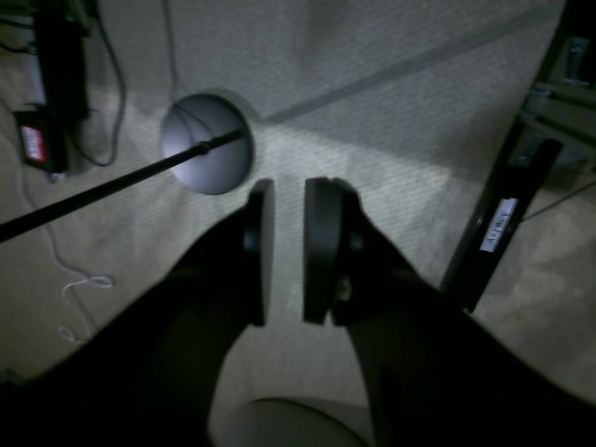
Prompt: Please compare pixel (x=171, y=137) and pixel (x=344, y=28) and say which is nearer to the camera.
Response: pixel (x=344, y=28)

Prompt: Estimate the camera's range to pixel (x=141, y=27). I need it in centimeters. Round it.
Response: 68 centimeters

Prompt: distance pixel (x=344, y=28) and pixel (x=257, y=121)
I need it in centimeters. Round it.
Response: 23 centimeters

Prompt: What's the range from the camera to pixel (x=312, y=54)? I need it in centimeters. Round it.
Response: 59 centimeters

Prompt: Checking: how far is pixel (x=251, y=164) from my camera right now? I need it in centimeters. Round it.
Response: 71 centimeters

